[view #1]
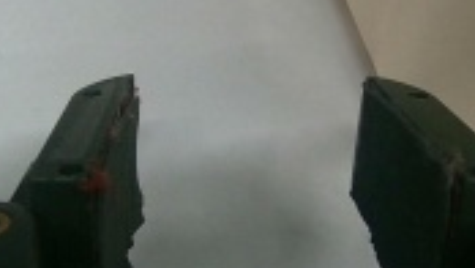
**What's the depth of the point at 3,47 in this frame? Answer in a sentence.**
It's roughly 14 cm from the lens.

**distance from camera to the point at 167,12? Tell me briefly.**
Approximately 15 cm.

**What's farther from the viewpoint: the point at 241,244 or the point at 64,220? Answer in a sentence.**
I'd go with the point at 241,244.

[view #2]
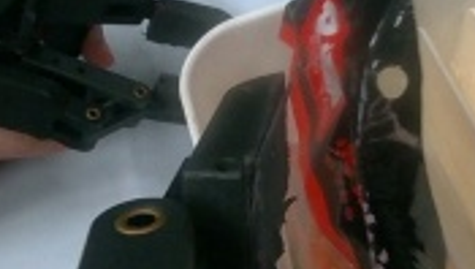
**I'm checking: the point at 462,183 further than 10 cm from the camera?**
yes

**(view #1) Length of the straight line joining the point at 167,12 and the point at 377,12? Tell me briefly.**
Somewhere around 5 cm.

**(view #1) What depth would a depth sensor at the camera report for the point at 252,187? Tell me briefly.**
Looks like 13 cm.

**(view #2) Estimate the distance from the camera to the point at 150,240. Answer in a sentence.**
It's 7 cm away.

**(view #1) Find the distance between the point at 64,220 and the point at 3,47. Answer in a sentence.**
My estimate is 8 cm.

